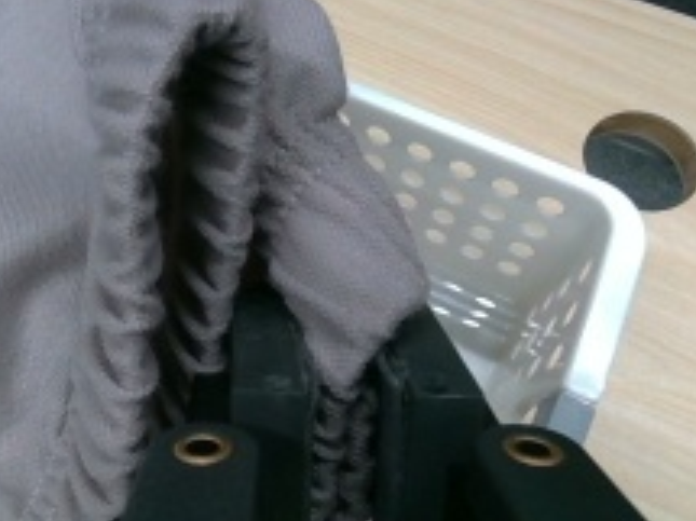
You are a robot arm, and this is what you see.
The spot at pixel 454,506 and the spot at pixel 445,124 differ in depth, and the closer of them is the spot at pixel 454,506.
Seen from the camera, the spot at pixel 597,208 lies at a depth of two hundred twenty-four millimetres.
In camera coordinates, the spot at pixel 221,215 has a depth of ninety-one millimetres.
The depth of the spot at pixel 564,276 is two hundred forty-seven millimetres.
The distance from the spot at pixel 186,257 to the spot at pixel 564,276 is one hundred eighty millimetres.
